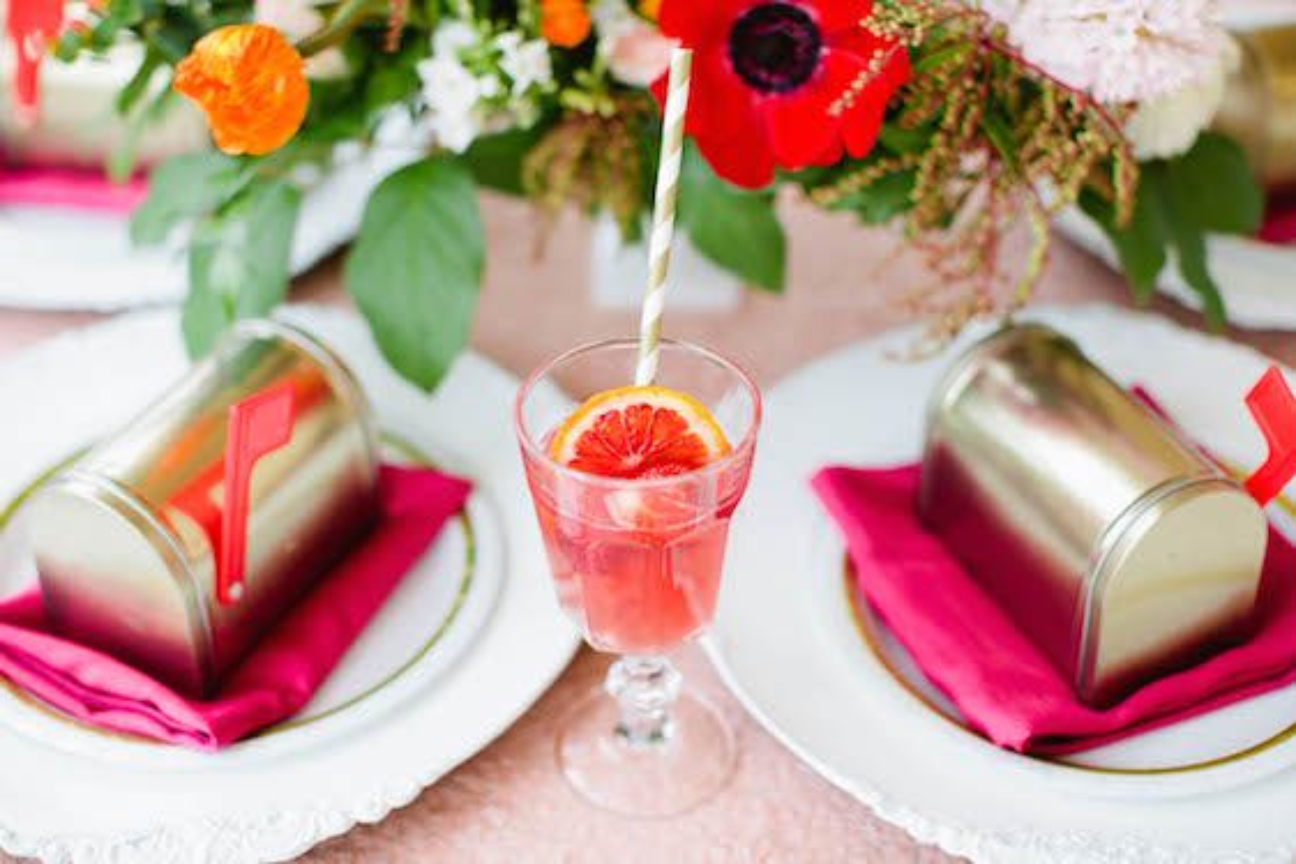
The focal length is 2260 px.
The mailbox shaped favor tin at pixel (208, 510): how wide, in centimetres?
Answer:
7.8 cm, roughly.
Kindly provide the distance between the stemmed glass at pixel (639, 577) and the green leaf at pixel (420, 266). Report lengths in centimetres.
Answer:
approx 18.2 cm
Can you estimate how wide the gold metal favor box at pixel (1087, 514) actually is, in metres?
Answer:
Somewhere near 0.080 m.
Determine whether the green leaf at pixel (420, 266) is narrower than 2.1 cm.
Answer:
No.
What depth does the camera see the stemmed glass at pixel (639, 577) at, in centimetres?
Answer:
It's roughly 69.7 cm from the lens.
